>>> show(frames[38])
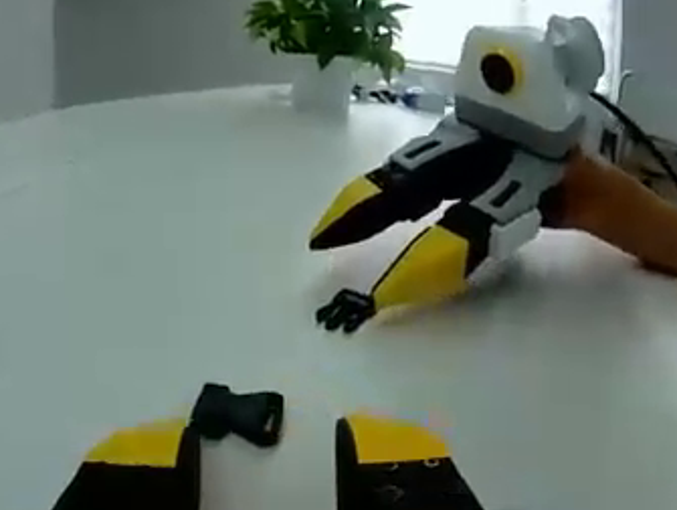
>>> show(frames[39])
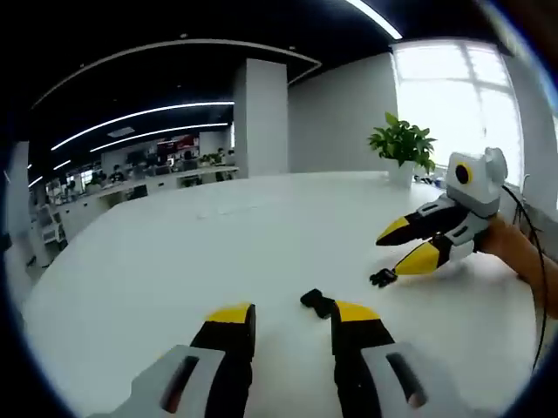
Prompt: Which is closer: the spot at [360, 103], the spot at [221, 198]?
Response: the spot at [221, 198]

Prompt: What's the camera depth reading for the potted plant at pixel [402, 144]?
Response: 69.4 cm

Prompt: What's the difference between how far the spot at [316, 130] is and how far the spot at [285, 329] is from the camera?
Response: 295.0 cm

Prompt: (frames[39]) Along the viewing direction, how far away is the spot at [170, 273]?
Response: 18.1 cm

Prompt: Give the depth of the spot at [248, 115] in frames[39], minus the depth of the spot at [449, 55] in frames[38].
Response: 64.3 cm

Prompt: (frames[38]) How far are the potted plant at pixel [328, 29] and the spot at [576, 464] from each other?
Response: 88.9 cm

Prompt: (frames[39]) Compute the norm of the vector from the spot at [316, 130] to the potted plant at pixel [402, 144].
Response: 269.0 cm

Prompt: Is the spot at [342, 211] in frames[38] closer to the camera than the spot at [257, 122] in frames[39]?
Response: yes

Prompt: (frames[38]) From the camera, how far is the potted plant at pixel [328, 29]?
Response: 81.8 cm

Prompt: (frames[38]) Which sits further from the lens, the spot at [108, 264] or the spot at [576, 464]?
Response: the spot at [108, 264]

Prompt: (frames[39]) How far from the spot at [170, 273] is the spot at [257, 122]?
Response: 322.8 cm

